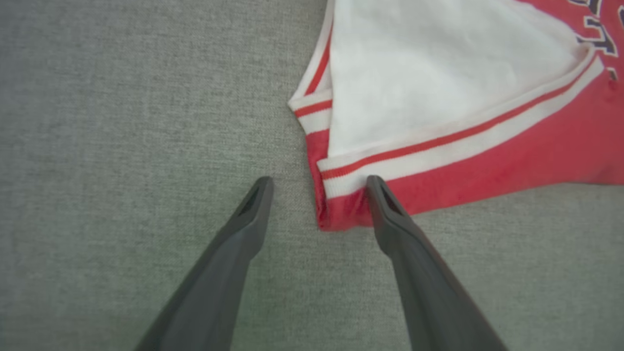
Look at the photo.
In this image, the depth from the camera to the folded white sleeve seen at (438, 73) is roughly 4.4 in.
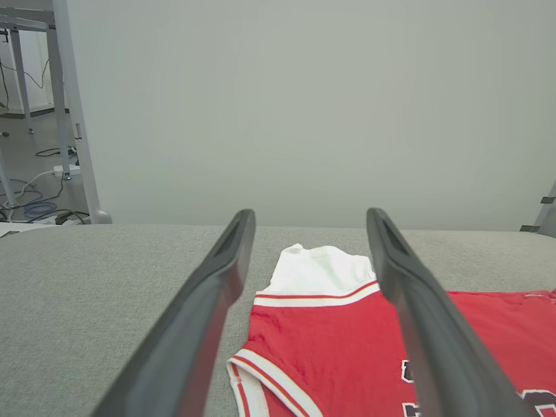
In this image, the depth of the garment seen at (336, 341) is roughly 10.9 in.
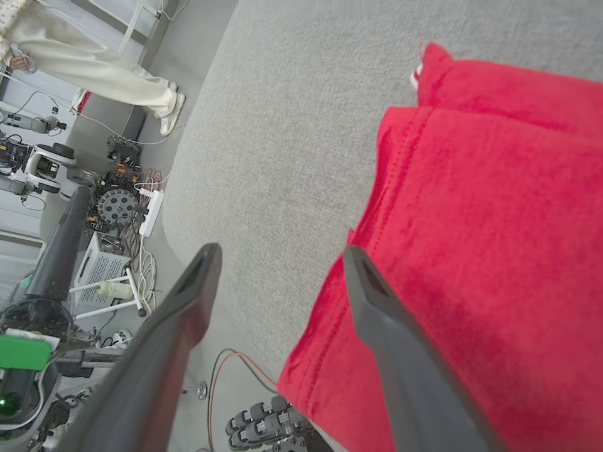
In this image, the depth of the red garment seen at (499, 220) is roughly 4.6 in.
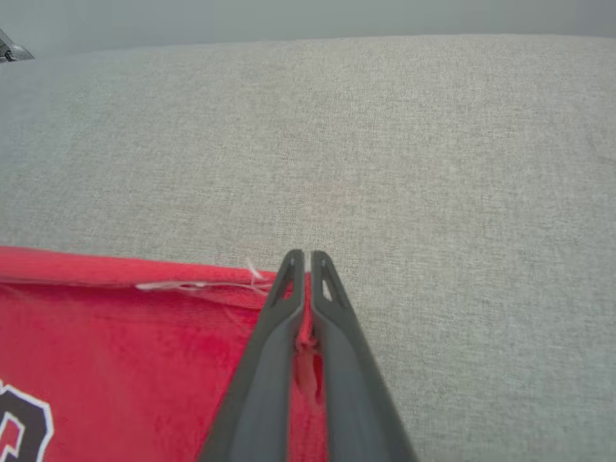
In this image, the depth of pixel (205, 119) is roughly 9.4 in.
